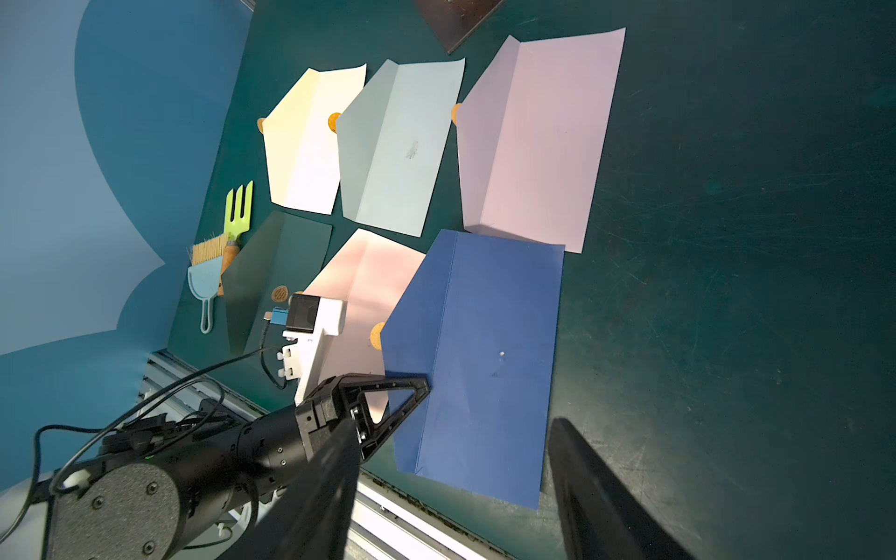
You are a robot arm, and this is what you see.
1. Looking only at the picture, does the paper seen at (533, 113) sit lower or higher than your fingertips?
higher
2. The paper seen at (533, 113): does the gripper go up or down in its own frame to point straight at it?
up
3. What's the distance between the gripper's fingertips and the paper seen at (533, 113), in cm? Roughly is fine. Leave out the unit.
34
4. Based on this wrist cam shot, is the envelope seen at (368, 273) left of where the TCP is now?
yes
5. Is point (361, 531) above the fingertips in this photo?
no
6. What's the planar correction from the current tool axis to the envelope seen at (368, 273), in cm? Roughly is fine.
left 11; down 11
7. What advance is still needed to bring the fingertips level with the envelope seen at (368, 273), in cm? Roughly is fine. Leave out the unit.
30
